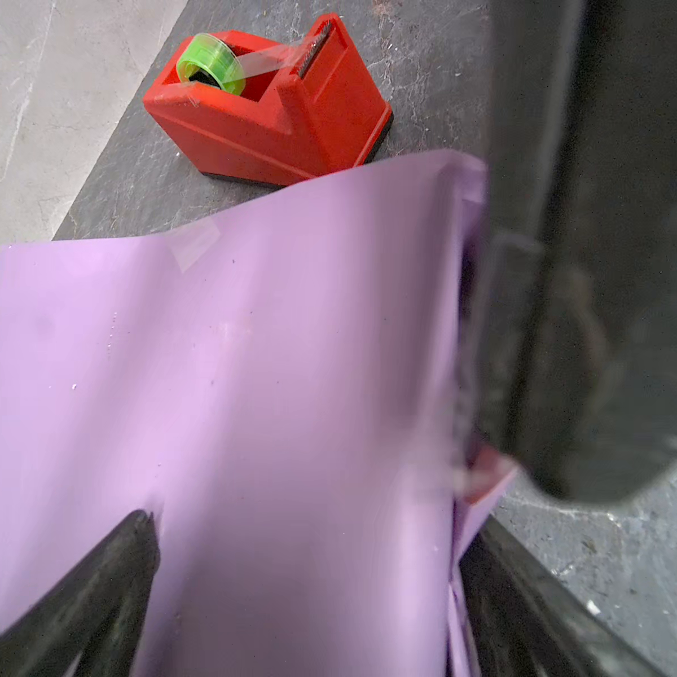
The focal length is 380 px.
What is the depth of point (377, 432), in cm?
7.4
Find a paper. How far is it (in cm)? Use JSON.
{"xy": [231, 393], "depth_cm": 9.6}
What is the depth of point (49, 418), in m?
0.138
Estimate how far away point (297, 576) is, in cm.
7.2
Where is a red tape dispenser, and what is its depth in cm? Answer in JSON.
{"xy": [272, 114], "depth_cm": 20.7}
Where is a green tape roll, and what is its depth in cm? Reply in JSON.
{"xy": [209, 55], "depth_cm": 22.2}
